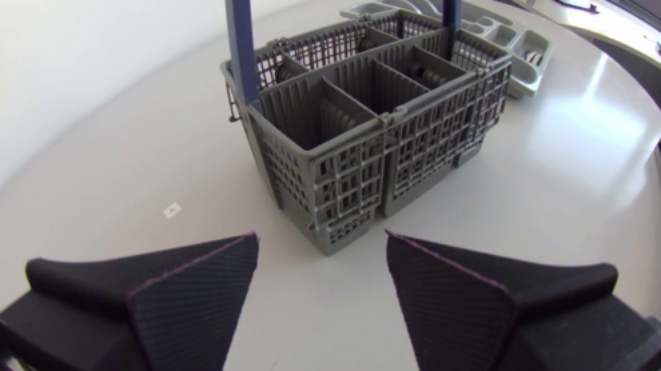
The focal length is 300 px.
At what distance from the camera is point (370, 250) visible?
245 millimetres

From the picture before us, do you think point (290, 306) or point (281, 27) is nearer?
point (290, 306)

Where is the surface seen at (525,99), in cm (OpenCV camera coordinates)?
(29.1, -12.1, 37.0)

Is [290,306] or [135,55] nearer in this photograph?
[290,306]

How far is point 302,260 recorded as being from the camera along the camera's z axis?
0.242m

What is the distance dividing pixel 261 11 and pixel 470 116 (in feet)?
2.108

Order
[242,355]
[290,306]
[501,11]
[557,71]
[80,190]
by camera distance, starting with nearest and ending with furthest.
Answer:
[242,355] < [290,306] < [80,190] < [557,71] < [501,11]

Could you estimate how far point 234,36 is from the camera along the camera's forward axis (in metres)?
0.152

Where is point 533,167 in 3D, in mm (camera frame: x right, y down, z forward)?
(229, -16, 286)

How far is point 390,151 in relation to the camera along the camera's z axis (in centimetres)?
19.1

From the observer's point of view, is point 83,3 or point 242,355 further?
point 83,3

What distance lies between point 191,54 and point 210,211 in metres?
0.446

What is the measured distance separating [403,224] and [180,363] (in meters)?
0.225

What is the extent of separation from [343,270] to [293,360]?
0.082m

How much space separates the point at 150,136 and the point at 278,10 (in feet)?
1.715

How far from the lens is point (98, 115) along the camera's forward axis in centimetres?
43.8

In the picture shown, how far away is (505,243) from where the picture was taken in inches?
9.21

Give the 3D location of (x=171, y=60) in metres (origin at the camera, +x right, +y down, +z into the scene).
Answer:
(-0.342, -0.264, 0.547)

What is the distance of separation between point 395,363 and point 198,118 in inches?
14.94

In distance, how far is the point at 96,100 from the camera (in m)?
0.452

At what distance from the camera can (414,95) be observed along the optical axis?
225 millimetres

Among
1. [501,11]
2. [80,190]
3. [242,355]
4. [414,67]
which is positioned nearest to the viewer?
[242,355]

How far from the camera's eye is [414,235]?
25.0 centimetres
